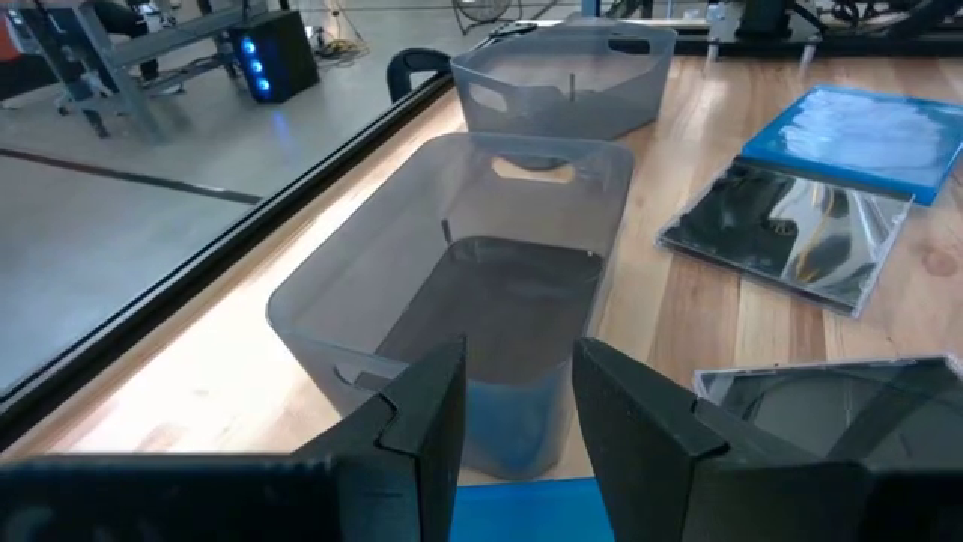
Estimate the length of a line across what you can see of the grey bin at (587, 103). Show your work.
Actual span ≈ 20.8 cm
Edge pixels: (453, 70), (666, 82)
Span in the image = √((666 - 453)² + (82 - 70)²) = 213 px
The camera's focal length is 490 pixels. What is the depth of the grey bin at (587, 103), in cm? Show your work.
Distance from the camera = focal length × actual span / span in the image = 490 × 20.8 / 213 = 47.8 cm
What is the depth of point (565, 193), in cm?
31.8
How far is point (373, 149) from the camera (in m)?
0.524
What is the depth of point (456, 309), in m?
0.312
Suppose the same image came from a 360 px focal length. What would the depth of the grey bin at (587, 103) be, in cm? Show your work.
Distance from the camera = focal length × actual span / span in the image = 360 × 20.8 / 213 = 35.2 cm
